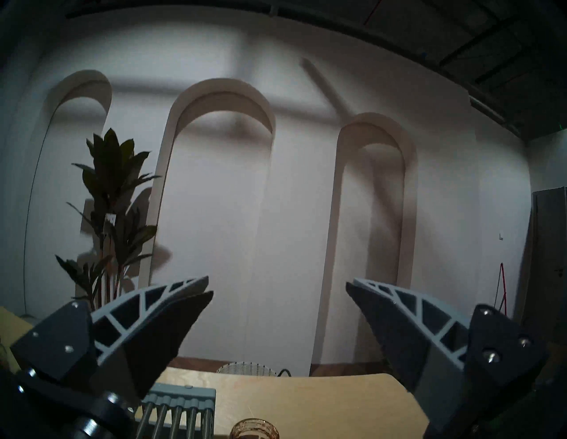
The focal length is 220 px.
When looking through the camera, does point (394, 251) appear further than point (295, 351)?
Yes

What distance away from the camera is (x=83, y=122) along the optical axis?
1.501m

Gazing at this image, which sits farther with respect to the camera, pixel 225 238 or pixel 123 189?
pixel 225 238

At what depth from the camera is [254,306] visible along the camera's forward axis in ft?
4.804

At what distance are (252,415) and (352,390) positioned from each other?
0.211m

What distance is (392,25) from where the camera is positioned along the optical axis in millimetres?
2809

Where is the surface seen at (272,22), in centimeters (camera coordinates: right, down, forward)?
(-7.3, -174.9, 165.1)

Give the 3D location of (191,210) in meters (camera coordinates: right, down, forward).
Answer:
(-0.683, -0.068, 1.627)

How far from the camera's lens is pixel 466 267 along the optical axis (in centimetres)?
178.3

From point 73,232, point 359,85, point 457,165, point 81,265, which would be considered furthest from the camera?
point 457,165

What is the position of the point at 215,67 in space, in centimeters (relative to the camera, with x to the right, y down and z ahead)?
(-50.4, -118.6, 154.0)

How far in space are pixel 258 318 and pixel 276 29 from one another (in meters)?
2.356

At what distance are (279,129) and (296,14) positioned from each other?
4.078 ft

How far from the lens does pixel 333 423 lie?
0.291 meters

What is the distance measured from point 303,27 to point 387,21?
2345mm

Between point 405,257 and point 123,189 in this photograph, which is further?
point 405,257

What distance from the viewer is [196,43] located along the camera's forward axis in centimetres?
152.8

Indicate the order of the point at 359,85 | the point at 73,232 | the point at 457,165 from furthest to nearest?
1. the point at 457,165
2. the point at 359,85
3. the point at 73,232

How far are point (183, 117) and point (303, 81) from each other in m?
1.009

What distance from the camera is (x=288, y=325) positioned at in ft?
4.895

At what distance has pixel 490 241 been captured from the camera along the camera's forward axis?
211.8 cm

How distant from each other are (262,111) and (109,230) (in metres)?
1.449

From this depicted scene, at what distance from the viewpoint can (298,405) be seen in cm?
33.4
